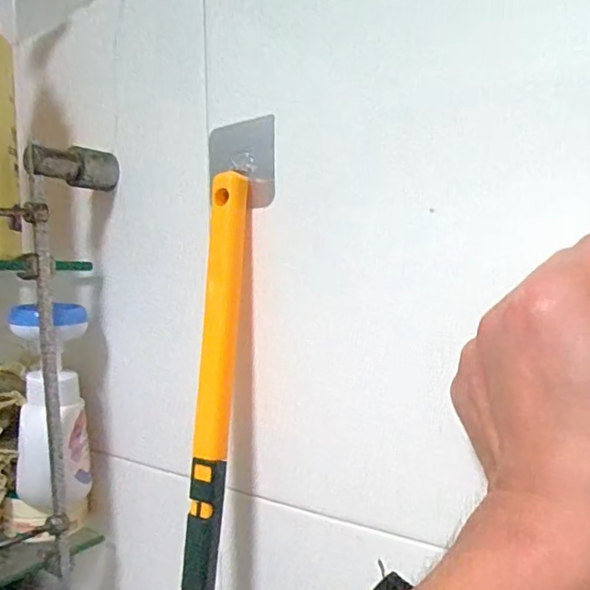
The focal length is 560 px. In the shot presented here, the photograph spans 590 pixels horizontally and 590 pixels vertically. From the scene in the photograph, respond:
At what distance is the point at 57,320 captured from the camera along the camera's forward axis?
1.431 ft

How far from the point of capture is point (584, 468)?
8.02 inches

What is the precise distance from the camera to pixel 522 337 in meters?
0.228

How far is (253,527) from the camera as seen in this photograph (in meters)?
0.408

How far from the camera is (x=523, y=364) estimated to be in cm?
22.6

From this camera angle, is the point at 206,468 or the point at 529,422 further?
the point at 206,468

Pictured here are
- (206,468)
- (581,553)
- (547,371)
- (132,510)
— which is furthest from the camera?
(132,510)

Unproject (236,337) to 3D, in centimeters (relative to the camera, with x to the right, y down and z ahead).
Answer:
(-4.3, 3.1, 38.8)

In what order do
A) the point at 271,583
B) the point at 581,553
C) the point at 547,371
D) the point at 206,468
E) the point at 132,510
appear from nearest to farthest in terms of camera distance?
the point at 581,553
the point at 547,371
the point at 206,468
the point at 271,583
the point at 132,510

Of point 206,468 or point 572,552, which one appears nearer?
point 572,552

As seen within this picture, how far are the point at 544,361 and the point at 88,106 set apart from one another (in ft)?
1.405

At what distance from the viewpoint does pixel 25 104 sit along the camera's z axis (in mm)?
519

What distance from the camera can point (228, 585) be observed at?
1.387 ft

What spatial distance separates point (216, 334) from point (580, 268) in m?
0.218

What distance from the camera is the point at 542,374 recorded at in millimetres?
219

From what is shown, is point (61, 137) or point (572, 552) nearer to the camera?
point (572, 552)

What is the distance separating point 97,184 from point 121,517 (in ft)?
1.025

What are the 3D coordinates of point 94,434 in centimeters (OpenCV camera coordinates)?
(-20.0, 13.9, 52.3)

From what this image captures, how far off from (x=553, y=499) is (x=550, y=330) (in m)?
0.062

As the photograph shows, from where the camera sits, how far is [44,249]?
1.404 feet

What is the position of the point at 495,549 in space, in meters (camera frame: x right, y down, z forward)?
(0.071, 0.092, 0.202)

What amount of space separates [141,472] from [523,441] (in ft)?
1.317

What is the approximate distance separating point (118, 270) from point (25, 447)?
17.6cm
